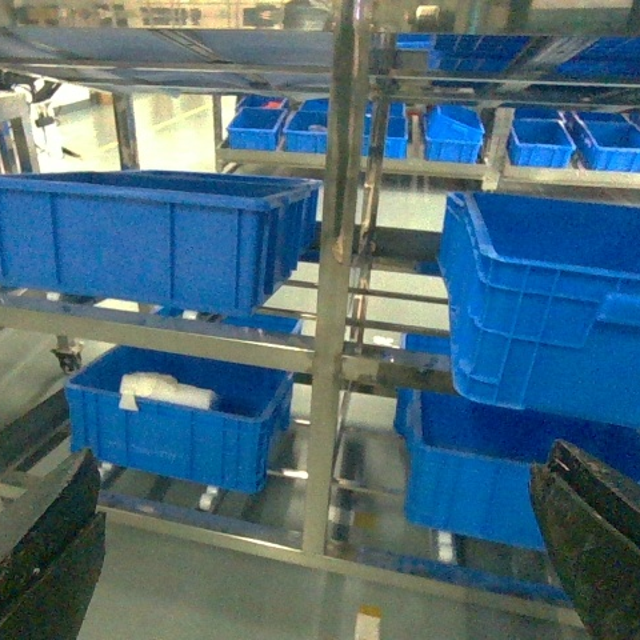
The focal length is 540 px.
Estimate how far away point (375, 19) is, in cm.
53.5
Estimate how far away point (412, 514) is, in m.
0.976
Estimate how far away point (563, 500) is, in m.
0.093
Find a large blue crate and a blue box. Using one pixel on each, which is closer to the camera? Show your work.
Large blue crate: at (571, 292), depth ≈ 50.4 cm
Blue box: at (218, 447), depth ≈ 101.6 cm
Compare the depths: 50.4 < 101.6
Closer: large blue crate
